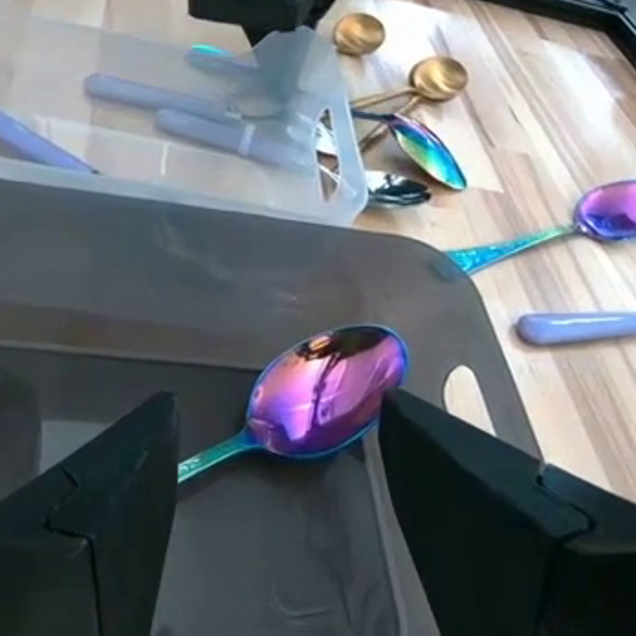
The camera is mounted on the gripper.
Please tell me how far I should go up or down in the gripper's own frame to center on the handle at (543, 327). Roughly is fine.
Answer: In gripper coordinates, the vertical correction needed to align with the handle at (543, 327) is 6 centimetres down.
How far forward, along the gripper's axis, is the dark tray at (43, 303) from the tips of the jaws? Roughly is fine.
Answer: 11 centimetres in the pointing direction.
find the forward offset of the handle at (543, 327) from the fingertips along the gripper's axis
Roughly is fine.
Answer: Approx. 20 centimetres.
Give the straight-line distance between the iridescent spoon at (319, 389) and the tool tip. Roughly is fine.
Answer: I estimate 10 centimetres.
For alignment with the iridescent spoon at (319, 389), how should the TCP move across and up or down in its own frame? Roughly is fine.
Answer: Move the gripper 2 centimetres right and 4 centimetres down.
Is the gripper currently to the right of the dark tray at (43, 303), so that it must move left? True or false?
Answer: true
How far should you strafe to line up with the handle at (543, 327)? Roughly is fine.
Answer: Should be 15 centimetres right.
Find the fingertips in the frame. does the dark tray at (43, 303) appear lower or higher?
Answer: In the frame, the dark tray at (43, 303) appears higher than the fingertips.
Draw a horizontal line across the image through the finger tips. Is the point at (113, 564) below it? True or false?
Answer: True.
